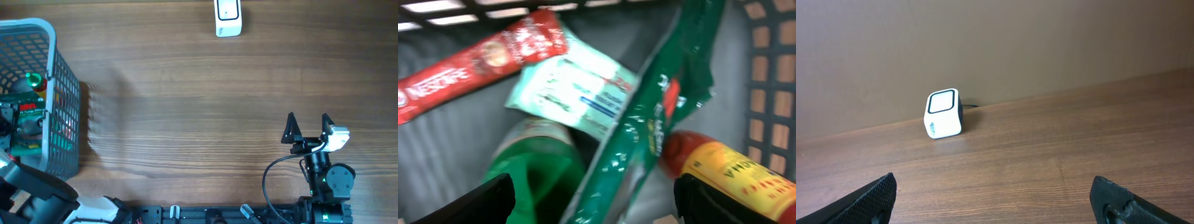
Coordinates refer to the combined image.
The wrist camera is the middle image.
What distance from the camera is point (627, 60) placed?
0.198m

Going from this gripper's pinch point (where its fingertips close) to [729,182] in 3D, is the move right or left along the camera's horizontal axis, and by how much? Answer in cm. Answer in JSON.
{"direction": "right", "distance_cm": 9.8}

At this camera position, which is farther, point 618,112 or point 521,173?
point 618,112

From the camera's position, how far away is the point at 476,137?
181mm

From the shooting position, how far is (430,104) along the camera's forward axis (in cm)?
15.4

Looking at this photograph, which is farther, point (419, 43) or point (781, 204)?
point (419, 43)

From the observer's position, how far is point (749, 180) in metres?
0.140

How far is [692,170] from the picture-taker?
0.578 ft

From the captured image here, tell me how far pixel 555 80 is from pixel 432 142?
121 millimetres

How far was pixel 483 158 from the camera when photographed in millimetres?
187

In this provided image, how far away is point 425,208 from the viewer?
18.1 cm

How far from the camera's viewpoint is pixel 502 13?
0.458ft

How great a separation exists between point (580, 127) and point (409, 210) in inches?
6.38

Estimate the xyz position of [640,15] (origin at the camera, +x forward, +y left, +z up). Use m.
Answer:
(0.189, -0.040, 0.091)

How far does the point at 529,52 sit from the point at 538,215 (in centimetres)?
10.9

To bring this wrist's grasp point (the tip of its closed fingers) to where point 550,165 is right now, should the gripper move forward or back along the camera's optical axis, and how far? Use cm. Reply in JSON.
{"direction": "forward", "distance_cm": 1.9}

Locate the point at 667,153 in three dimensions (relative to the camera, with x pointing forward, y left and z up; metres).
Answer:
(0.209, -0.073, -0.043)

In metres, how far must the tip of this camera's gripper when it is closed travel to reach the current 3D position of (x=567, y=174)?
0.029

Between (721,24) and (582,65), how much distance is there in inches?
6.30

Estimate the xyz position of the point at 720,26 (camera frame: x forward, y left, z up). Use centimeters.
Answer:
(21.0, -12.9, 9.0)

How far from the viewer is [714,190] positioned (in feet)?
0.242

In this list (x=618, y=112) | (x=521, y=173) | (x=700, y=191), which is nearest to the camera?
(x=700, y=191)

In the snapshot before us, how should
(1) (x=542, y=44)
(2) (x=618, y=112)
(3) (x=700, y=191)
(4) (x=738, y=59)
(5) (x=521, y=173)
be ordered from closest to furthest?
1. (3) (x=700, y=191)
2. (5) (x=521, y=173)
3. (1) (x=542, y=44)
4. (2) (x=618, y=112)
5. (4) (x=738, y=59)

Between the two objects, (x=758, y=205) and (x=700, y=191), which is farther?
(x=758, y=205)

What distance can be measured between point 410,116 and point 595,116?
0.147m

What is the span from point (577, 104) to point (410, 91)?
0.124 metres

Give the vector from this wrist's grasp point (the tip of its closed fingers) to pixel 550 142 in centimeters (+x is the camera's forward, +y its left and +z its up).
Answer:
(3.1, 2.9, 1.5)
